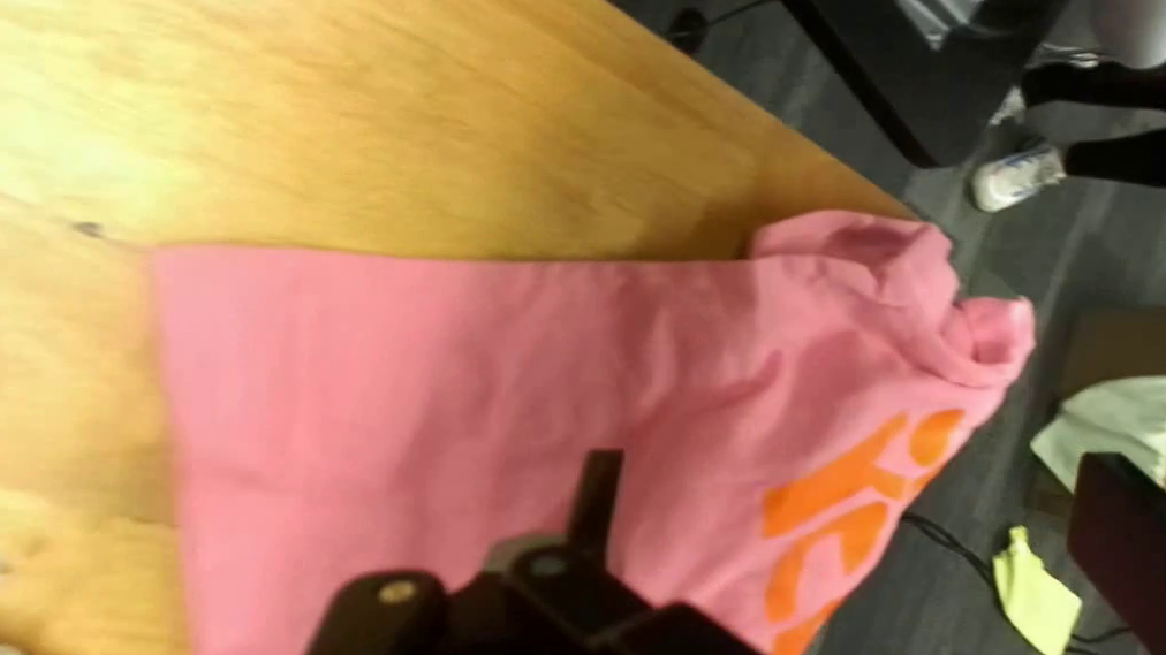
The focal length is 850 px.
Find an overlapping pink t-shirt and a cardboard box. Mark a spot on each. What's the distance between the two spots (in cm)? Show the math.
Overlapping pink t-shirt: pixel (400, 389), depth ≈ 27.4 cm
Cardboard box: pixel (1148, 340), depth ≈ 158.8 cm
Gap across the image ≈ 95.1 cm
Depth gap = 158.8 − 27.4 = 131.4 cm
Straight-line distance = √(gap across the image² + depth gap²) = √(95.1² + 131.4²) = 162.2 cm
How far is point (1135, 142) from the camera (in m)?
1.45
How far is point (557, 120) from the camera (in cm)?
29.6
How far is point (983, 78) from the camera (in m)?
0.38
